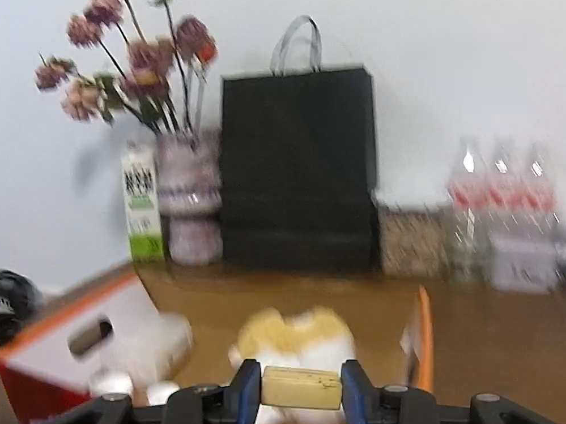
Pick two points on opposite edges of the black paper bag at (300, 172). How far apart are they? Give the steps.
Real size ≈ 26.1 cm
Edge pixels: (220, 176), (377, 170)
Apparent size = √((377 − 220)² + (176 − 170)²) = 157 px
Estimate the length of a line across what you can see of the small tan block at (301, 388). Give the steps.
Real size ≈ 1.3 cm
Edge pixels: (300, 409), (303, 368)
Apparent size = √((303 − 300)² + (409 − 368)²) = 41 px
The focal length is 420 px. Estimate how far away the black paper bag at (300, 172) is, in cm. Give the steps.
Distance from the camera = focal length × real size ÷ apparent size = 420 × 26.1 ÷ 157 = 69.8 cm
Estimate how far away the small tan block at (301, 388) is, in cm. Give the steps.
Distance from the camera = focal length × real size ÷ apparent size = 420 × 1.3 ÷ 41 = 13.3 cm
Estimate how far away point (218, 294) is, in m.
0.460
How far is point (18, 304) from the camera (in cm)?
20.5
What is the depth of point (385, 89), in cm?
67.7
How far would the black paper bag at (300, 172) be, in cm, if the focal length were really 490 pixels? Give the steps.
Distance from the camera = focal length × real size ÷ apparent size = 490 × 26.1 ÷ 157 = 81.5 cm
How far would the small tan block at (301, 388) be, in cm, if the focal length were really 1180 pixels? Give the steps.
Distance from the camera = focal length × real size ÷ apparent size = 1180 × 1.3 ÷ 41 = 37.4 cm
